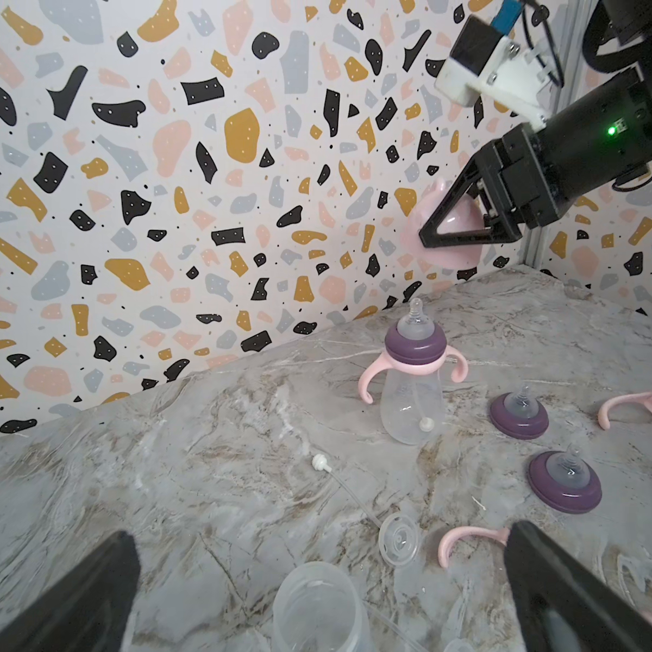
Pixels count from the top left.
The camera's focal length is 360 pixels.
1. How far are the fingers' ends from the bottle at (x=417, y=349)? (in centimeters) Roughly is fine.
31 cm
